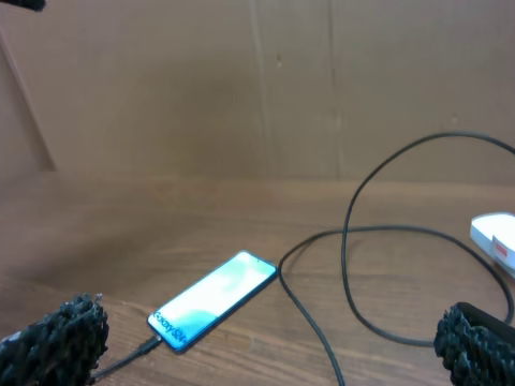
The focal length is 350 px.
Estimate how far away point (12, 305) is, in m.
0.479
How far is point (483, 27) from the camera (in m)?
0.496
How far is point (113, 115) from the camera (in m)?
0.821
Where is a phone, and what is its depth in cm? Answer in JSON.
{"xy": [193, 312], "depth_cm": 40.8}
